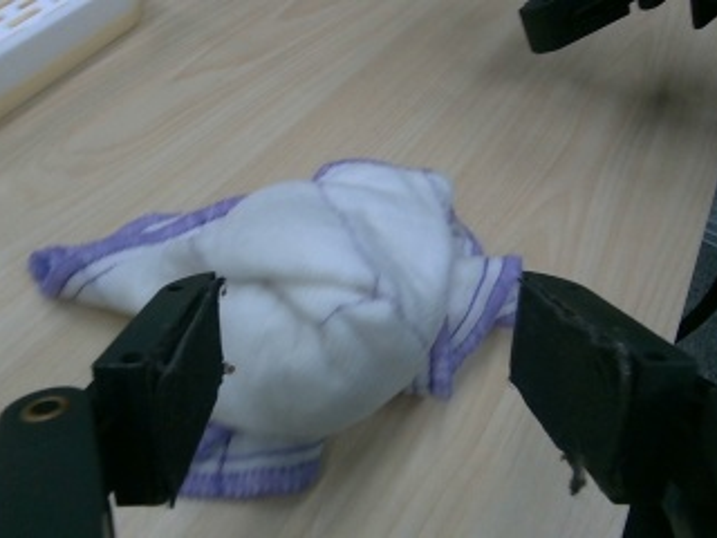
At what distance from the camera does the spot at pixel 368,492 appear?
14.9 cm

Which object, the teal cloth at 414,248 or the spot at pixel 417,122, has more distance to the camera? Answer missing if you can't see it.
missing

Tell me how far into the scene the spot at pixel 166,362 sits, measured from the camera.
7.0 cm

